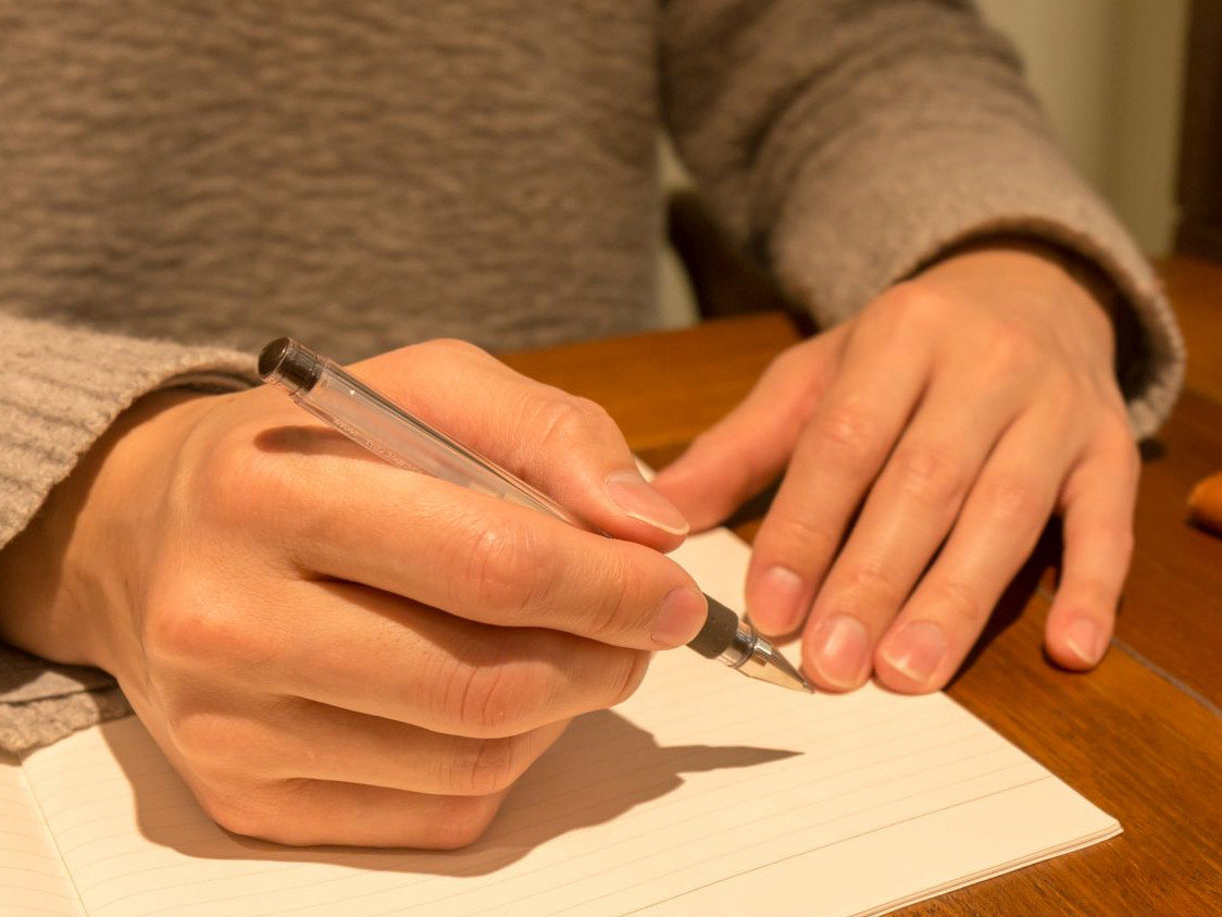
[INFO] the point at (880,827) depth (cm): 33.5
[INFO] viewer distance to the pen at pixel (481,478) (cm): 32.6
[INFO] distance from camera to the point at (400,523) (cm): 30.2
